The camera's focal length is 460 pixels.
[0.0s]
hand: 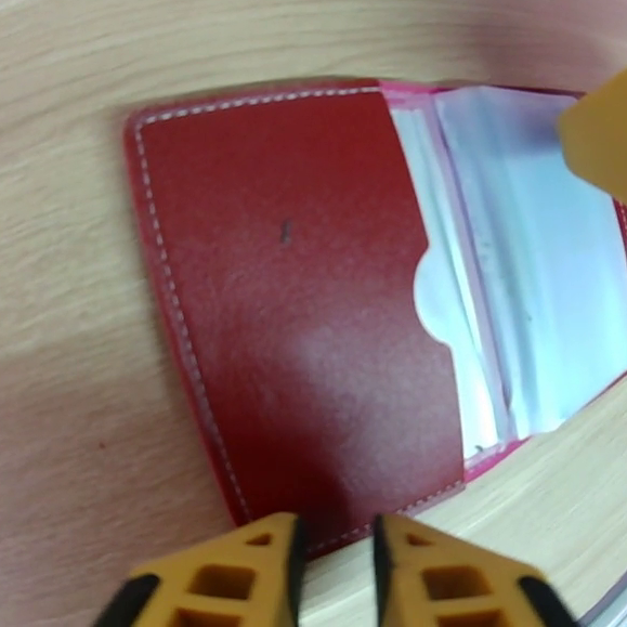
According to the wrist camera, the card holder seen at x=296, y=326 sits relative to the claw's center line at 3.9cm up.
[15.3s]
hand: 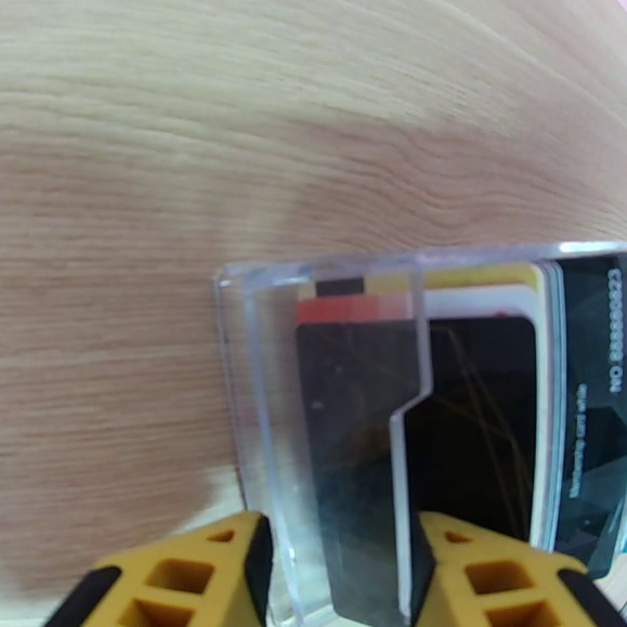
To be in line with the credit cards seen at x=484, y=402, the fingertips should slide 2.7cm right.
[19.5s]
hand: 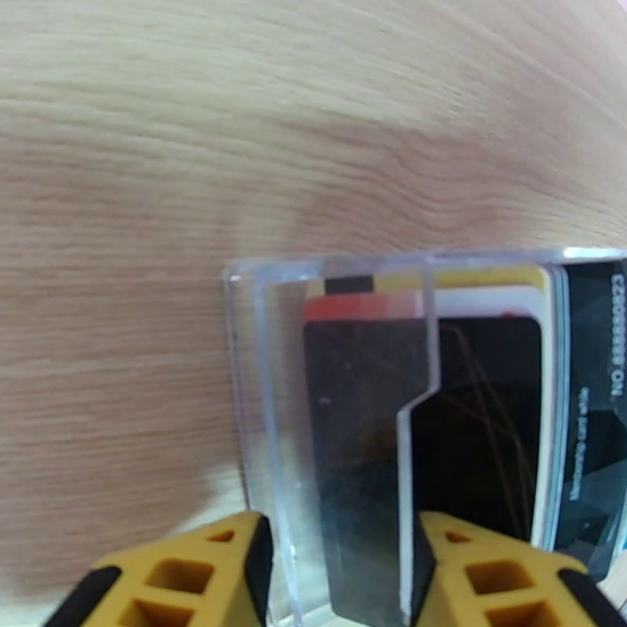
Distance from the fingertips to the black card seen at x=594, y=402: 6.3cm.
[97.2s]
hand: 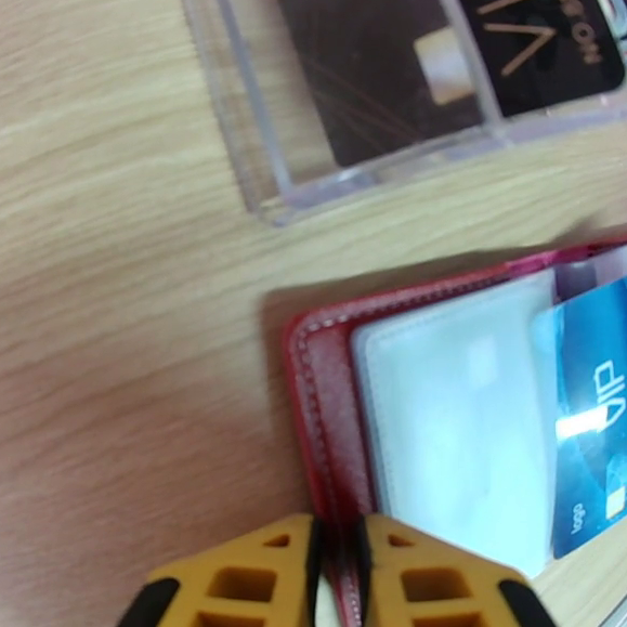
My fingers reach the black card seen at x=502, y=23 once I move 2.2cm right, 9.6cm up and 0.5cm forward.
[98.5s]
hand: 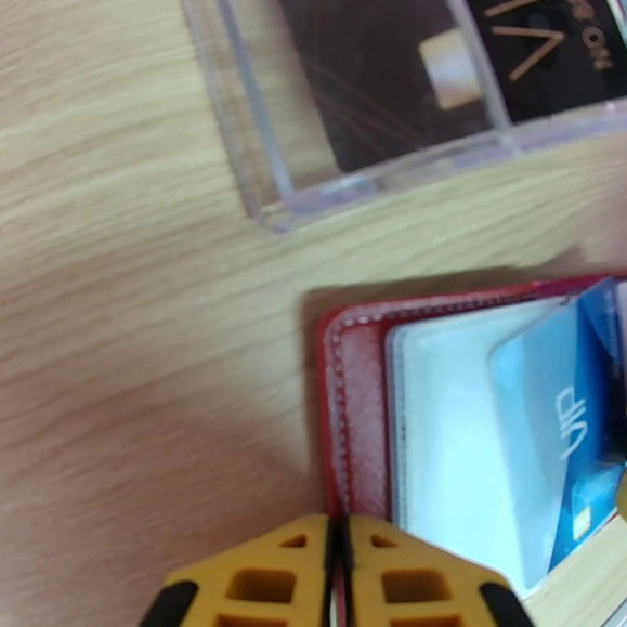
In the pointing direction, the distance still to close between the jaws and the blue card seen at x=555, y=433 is 2.2cm.
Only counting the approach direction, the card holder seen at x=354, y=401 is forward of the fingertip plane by 1.3cm.
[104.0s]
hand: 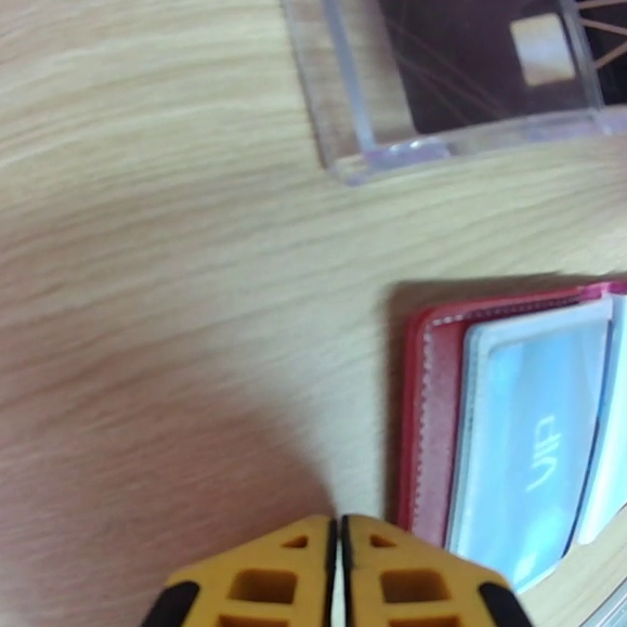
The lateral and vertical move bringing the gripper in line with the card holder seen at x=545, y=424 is 5.2cm right and 1.0cm up.
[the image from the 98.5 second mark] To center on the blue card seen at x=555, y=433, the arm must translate right.
